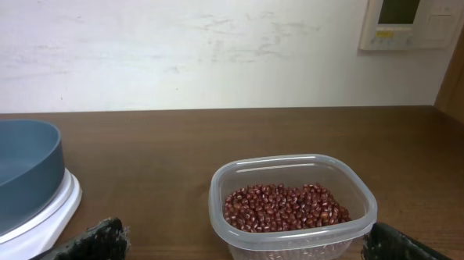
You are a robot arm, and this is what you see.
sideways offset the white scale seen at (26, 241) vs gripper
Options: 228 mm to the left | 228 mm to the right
228 mm to the left
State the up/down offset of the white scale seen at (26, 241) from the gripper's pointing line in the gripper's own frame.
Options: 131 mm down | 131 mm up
131 mm down
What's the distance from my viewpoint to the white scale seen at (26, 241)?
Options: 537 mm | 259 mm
259 mm
